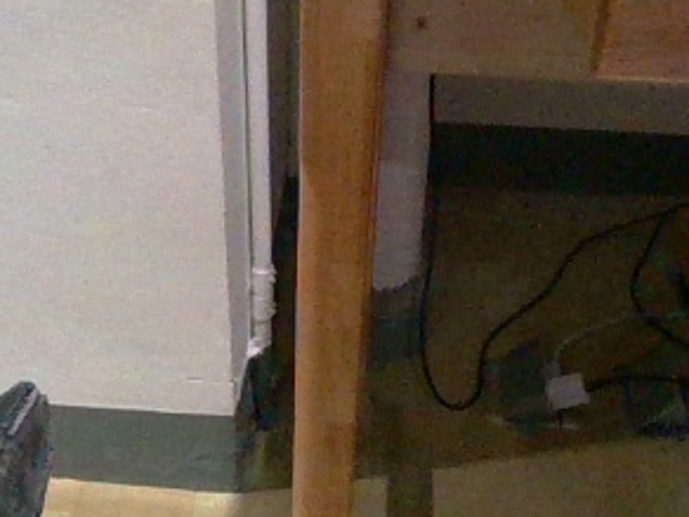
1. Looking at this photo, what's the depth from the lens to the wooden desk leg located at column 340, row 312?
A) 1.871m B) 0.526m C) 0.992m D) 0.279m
B
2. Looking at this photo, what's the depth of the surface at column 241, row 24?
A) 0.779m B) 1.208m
A
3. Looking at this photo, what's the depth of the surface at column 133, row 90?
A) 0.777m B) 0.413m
A
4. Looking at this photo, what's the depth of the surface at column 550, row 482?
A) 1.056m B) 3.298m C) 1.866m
A
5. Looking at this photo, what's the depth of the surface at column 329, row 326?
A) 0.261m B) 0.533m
B
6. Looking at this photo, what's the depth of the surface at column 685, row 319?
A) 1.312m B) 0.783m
A
